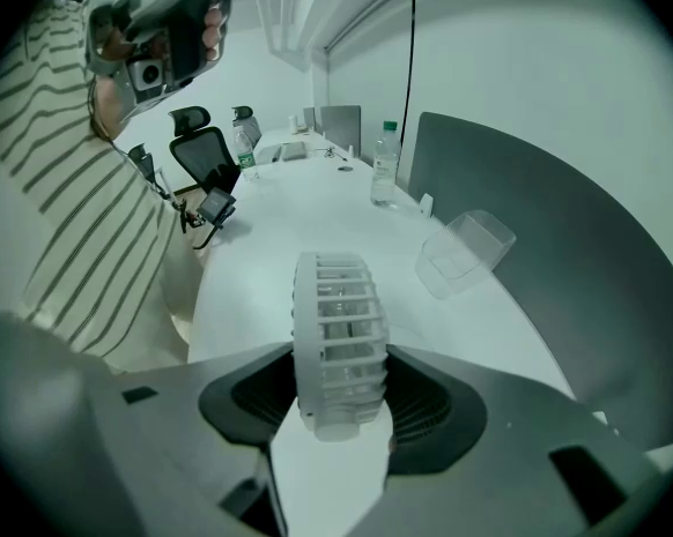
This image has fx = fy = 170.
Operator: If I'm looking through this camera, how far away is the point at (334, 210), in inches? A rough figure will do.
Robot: 18
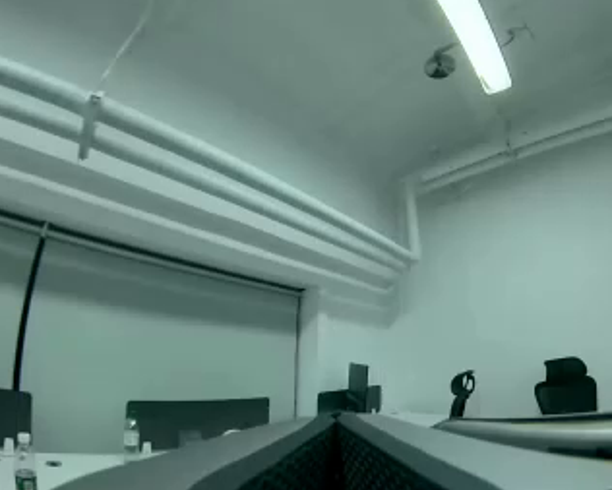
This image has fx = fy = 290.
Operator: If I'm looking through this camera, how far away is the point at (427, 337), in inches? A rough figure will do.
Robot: 96
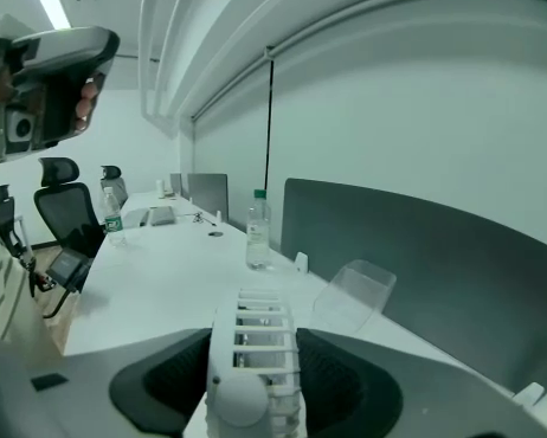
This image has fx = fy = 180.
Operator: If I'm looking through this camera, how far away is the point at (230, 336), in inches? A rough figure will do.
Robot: 3
